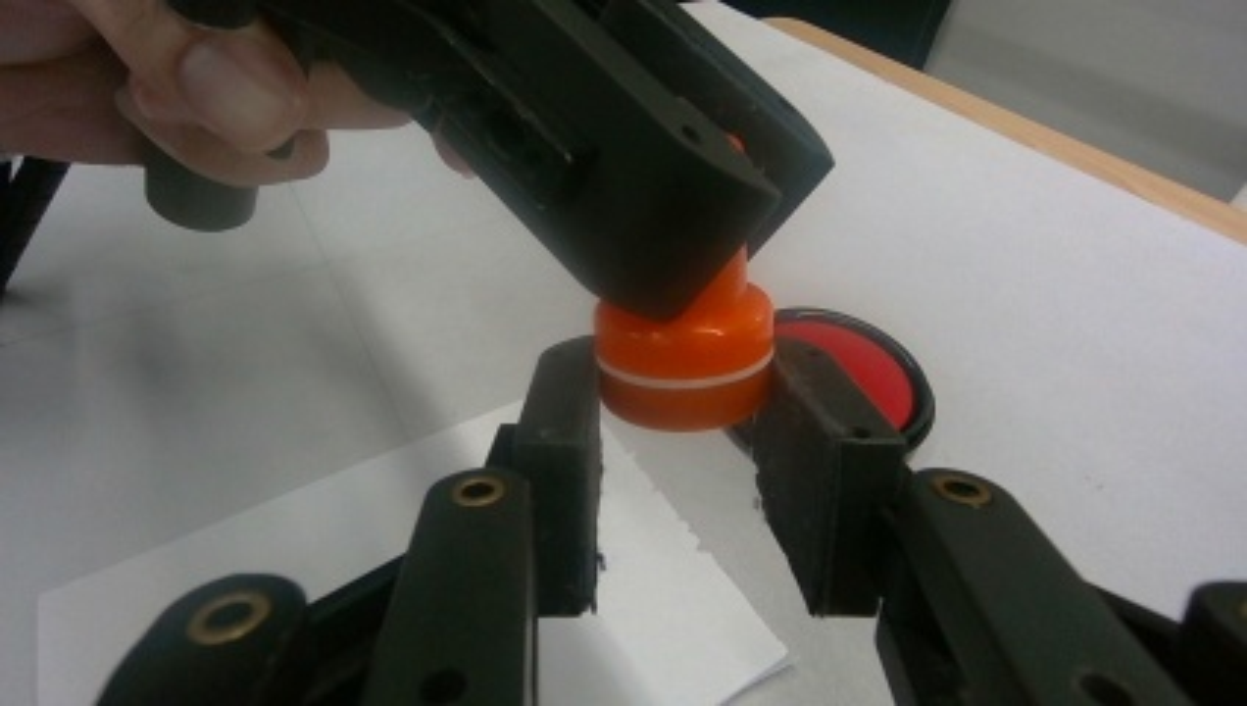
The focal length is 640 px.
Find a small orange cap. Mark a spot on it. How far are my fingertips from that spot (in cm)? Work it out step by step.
Where the fingertips would meet: pixel (672, 401), depth ≈ 11.2 cm
Small orange cap: pixel (686, 366), depth ≈ 8.0 cm
Forward = object depth − fingertip depth = 8.0 − 11.2 = -3.2 cm
Right of the fingertips ≈ -0.1 cm
Down from the fingertips ≈ -0.7 cm
Distance = √(forward² + right² + down²) = √((-3.2)² + (-0.1)² + (-0.7)²) = 3.3 cm
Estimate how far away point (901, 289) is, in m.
0.266
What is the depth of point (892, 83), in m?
0.462
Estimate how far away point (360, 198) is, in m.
0.291
